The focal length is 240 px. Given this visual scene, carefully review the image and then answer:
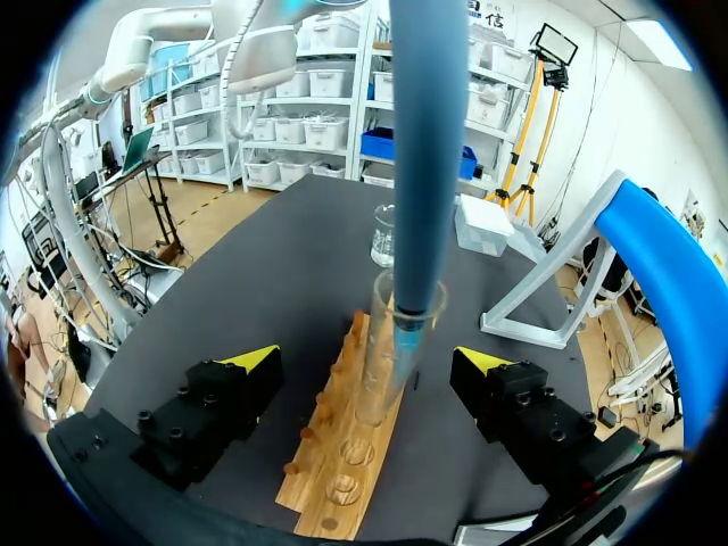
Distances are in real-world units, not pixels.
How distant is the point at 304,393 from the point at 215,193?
2.694 metres

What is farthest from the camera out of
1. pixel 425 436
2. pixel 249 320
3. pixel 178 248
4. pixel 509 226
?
pixel 178 248

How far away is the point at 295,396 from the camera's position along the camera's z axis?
8.56 inches

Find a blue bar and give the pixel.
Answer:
(671,296)

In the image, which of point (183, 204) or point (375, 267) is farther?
point (183, 204)

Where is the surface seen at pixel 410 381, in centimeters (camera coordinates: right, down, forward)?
(4.6, 13.0, 24.5)

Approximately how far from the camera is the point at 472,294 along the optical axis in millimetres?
359

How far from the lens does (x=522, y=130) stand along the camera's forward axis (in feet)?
3.711

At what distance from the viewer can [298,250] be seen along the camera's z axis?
397 mm

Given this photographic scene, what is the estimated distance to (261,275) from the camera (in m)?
0.344

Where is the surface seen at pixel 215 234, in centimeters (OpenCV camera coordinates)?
(-122.9, -24.7, 163.6)

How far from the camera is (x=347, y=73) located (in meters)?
1.400

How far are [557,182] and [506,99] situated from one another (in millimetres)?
947

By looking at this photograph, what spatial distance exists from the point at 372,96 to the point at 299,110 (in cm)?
92.3

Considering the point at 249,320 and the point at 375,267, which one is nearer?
the point at 249,320

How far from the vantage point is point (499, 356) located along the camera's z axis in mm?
272

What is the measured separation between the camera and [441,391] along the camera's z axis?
0.235m

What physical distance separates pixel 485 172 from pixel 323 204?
1.915 metres
